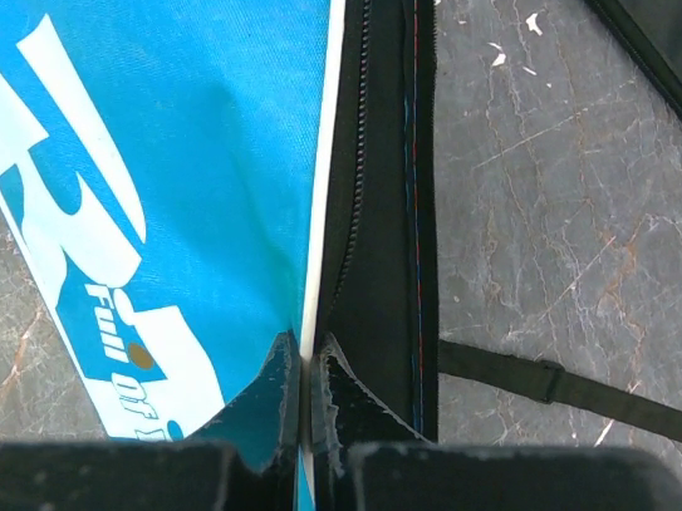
### I need the approach-axis distance from the fingertips to the black strap. Give it in centimetres. Leave out the unit.
6.6

### Horizontal alignment with the black strap requires moving which way, left or right?
right

